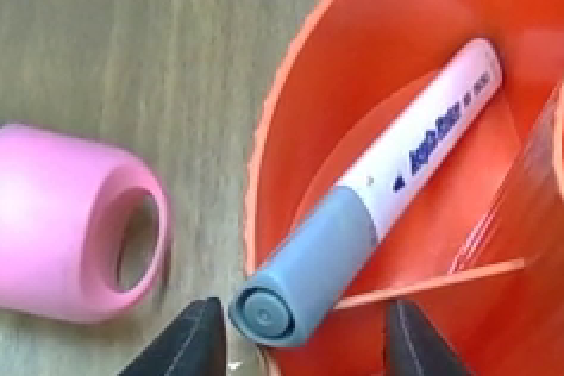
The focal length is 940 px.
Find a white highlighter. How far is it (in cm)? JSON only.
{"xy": [282, 303], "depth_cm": 13.4}
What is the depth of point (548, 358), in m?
0.152
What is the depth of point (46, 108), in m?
0.255
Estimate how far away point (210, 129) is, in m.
0.255
